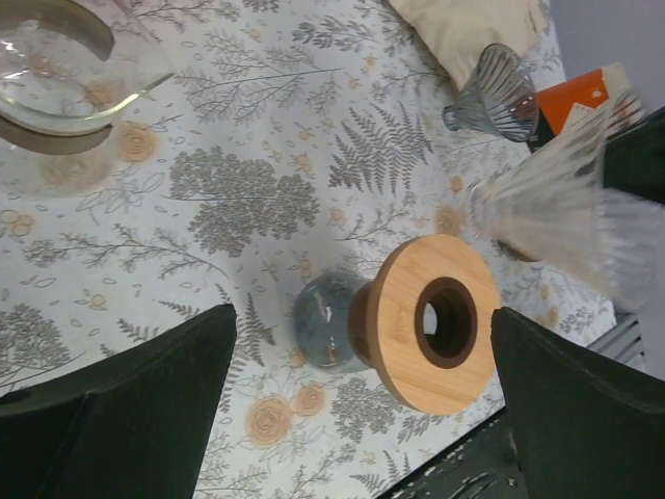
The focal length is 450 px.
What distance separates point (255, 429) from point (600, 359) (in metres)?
0.319

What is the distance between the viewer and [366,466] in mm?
415

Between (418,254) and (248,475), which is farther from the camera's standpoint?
(248,475)

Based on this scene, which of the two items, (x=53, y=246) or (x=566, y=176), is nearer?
(x=566, y=176)

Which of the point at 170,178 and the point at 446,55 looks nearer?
the point at 170,178

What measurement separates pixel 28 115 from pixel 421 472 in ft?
1.448

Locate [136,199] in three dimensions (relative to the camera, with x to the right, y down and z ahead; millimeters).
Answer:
(-141, -36, 335)

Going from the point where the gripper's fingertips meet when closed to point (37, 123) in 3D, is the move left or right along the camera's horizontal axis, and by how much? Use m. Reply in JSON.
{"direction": "left", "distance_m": 0.141}

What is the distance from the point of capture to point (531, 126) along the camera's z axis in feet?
1.610

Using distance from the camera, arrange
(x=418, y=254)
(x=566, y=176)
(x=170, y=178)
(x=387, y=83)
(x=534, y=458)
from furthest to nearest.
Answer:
(x=387, y=83) > (x=170, y=178) > (x=418, y=254) > (x=566, y=176) > (x=534, y=458)

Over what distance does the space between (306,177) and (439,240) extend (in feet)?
0.534

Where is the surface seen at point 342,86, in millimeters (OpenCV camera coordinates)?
(11, -164, 452)

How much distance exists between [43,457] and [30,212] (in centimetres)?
28.6

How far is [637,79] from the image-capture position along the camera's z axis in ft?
2.261

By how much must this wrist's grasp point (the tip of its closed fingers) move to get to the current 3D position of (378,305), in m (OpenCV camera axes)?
(0.017, 0.013, 0.115)

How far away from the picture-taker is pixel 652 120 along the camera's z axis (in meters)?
0.199

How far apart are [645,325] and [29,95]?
0.911 m

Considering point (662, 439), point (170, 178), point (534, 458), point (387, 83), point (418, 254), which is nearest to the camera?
point (662, 439)

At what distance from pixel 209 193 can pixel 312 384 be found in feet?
0.602

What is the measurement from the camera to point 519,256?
0.579 m

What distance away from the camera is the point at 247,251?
37.7cm

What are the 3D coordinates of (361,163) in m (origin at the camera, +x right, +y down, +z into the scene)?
(0.030, -0.087, 0.454)

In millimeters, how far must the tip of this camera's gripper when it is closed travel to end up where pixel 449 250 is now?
172

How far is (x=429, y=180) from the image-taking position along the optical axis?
50.7 centimetres

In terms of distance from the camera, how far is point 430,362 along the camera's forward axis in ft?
0.924

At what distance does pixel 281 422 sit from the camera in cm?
37.5

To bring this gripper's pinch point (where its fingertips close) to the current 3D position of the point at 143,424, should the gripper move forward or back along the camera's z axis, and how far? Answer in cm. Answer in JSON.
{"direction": "back", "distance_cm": 5.8}
